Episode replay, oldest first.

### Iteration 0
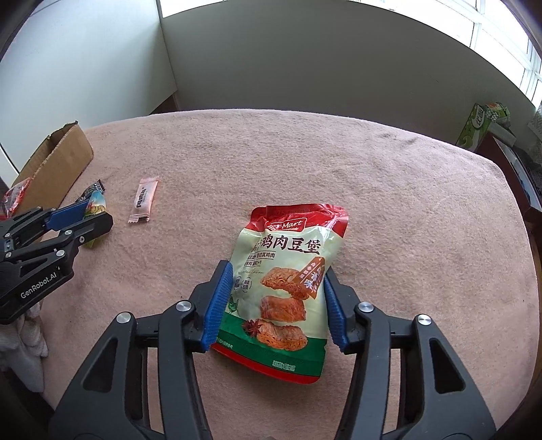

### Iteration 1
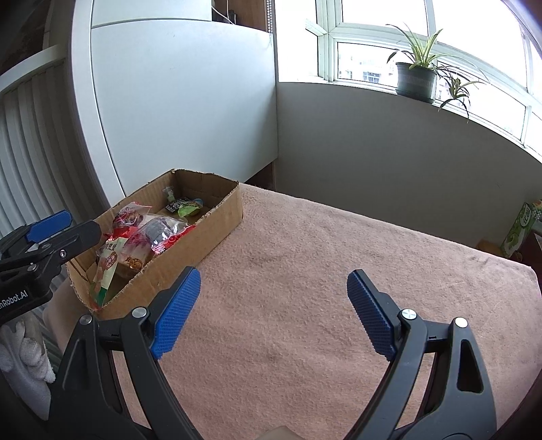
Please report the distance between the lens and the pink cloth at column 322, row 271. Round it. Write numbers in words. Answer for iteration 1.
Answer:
Twenty-four centimetres.
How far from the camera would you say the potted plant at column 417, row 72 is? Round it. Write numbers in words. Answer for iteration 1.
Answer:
Forty-one centimetres.
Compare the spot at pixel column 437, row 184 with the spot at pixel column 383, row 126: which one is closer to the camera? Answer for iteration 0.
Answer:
The spot at pixel column 437, row 184.
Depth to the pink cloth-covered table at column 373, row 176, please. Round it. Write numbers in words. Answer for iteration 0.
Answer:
Sixteen centimetres.
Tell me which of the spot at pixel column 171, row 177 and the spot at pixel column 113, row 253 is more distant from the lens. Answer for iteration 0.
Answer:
The spot at pixel column 171, row 177.
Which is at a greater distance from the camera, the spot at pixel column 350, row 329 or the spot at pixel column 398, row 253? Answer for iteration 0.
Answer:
The spot at pixel column 398, row 253.
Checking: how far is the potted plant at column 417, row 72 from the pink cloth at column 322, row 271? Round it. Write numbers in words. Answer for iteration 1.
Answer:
Sixty-six centimetres.
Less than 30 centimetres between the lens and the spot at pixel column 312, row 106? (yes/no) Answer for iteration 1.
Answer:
No.
